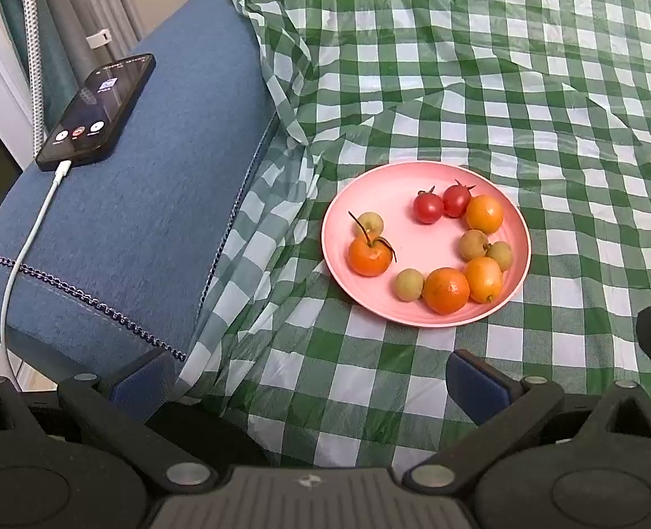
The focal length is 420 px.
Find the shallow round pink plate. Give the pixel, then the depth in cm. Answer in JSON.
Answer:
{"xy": [340, 219], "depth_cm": 40.5}

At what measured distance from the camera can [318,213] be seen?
1.406ft

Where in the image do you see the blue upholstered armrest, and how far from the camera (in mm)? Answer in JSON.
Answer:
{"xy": [144, 213], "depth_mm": 283}

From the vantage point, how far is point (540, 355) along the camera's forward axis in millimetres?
317

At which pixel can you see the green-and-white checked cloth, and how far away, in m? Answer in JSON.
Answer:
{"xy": [576, 101], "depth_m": 0.474}

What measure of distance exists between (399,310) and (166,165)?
0.23 metres

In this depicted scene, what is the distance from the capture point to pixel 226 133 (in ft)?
1.25

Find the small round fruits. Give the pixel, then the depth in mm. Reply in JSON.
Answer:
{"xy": [472, 244], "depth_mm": 362}

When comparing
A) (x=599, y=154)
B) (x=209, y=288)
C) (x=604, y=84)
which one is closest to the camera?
(x=209, y=288)

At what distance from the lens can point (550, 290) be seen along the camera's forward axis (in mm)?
350

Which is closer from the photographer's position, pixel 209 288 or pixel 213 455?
pixel 213 455

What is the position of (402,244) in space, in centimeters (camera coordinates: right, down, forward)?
(7.4, -1.9, 39.6)

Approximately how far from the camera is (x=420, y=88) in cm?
54.3

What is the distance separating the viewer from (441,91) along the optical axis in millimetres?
512

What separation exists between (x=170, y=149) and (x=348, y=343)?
0.22m

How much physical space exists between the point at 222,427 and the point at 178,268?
0.13m

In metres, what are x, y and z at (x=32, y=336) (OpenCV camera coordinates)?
(-0.183, 0.047, 0.211)

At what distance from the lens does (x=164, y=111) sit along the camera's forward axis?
332mm

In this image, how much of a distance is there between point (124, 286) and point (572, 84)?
0.63 meters

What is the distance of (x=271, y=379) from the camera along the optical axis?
0.32 meters

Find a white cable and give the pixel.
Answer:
(37, 224)

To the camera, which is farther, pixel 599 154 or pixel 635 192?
pixel 599 154
